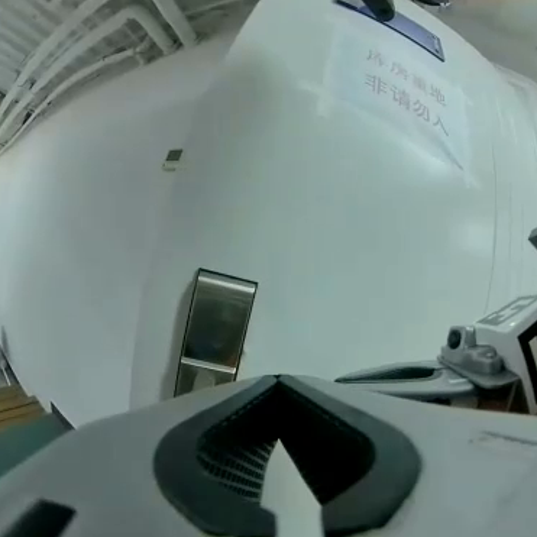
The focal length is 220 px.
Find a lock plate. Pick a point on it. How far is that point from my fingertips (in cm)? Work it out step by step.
Where the fingertips would meet: at (281, 373), depth ≈ 11.0 cm
Lock plate: at (213, 333), depth ≈ 20.5 cm
Ahead = object depth − fingertip depth = 20.5 − 11.0 = 9.5 cm
Right of the fingertips ≈ -6.0 cm
Down from the fingertips ≈ 0.6 cm
Straight-line distance = √(ahead² + right² + down²) = √(9.5² + (-6.0)² + 0.6²) = 11.3 cm
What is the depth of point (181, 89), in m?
0.199
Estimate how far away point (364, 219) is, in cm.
23.6
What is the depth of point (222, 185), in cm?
21.1
